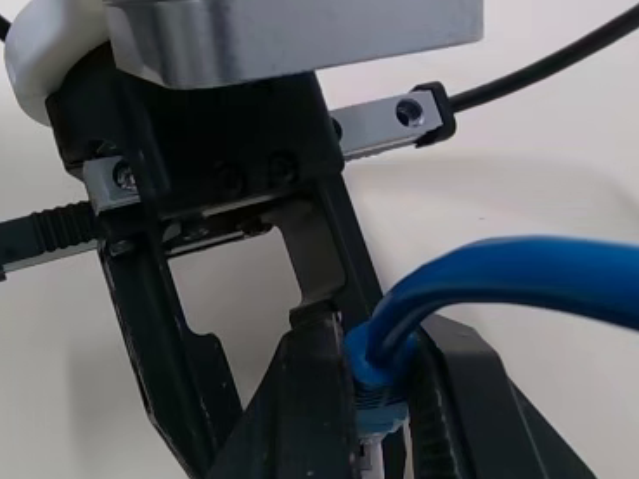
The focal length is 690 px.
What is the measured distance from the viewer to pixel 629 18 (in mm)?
180

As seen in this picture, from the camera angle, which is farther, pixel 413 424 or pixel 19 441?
pixel 19 441

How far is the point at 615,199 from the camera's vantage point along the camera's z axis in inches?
9.22

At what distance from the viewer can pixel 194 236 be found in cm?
13.9

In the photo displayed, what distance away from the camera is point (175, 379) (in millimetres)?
123

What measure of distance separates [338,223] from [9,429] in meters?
0.101

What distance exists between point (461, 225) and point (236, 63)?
155mm

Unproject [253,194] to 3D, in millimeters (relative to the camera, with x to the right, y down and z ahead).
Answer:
(-12, -8, 125)

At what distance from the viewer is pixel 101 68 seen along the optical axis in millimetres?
119

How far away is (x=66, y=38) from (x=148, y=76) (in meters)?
0.033

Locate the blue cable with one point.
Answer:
[589,289]

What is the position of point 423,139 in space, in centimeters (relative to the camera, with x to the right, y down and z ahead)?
(2.4, -2.2, 15.6)

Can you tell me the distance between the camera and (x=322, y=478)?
6.2 centimetres

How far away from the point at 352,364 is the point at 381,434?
1.9 centimetres

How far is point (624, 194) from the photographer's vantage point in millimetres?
236

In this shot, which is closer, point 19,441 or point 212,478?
point 212,478

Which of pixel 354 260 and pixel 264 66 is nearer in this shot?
pixel 264 66

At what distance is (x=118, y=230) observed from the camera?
0.125 m
